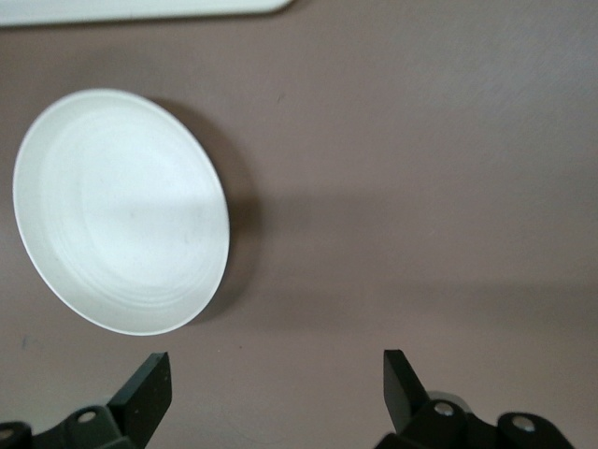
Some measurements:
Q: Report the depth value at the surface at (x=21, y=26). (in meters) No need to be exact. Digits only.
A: 0.29
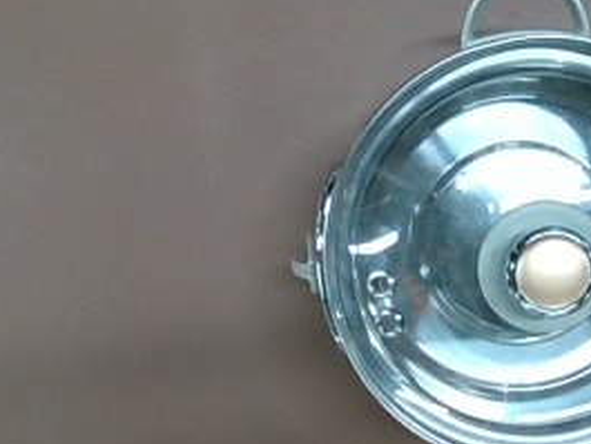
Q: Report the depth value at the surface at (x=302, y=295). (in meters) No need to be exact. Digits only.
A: 0.61
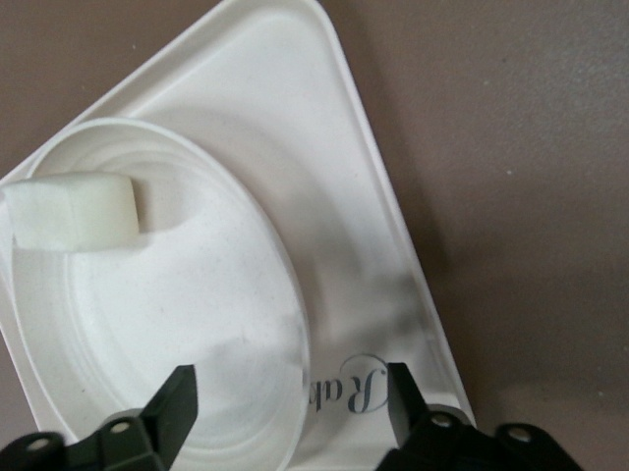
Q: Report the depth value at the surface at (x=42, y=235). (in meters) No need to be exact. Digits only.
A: 0.18
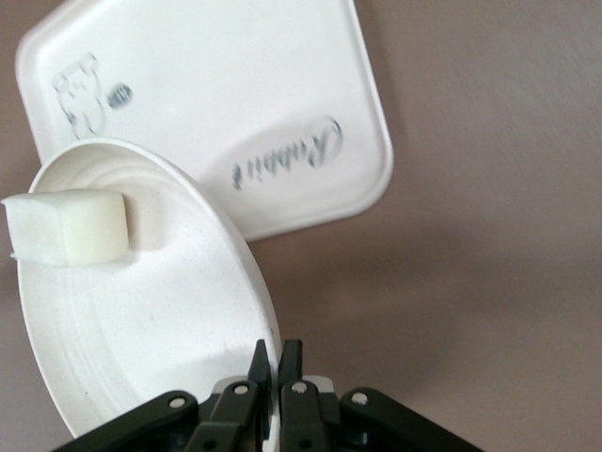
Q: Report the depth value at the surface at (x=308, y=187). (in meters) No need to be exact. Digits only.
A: 0.23
